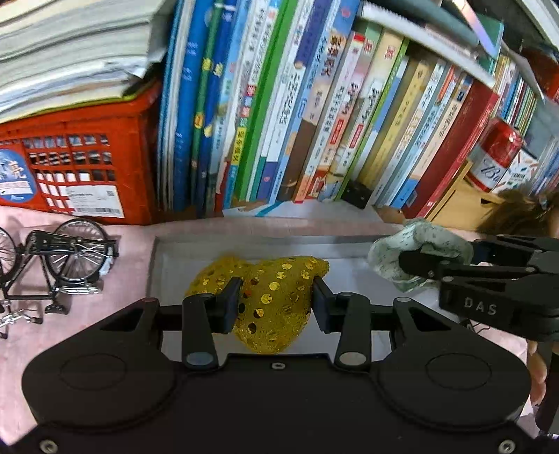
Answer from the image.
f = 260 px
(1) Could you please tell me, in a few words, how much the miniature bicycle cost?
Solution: Sorry, the photo can't show that.
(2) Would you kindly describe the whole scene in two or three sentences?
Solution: Two black robotic gripper arms reach over a pale pink surface, where a shiny gold piece of material lies in a shallow, light-coloured tray. Behind the tray is a row of upright books, with an orange-red crate holding a stack of papers or books to the left. A small dark model bicycle stands at the left edge, and part of a person's hand is visible at the right edge.
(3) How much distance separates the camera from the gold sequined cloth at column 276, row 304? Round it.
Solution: approx. 5 inches
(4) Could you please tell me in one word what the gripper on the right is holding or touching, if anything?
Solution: Cloth
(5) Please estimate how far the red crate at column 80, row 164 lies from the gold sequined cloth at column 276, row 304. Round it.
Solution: approx. 8 inches
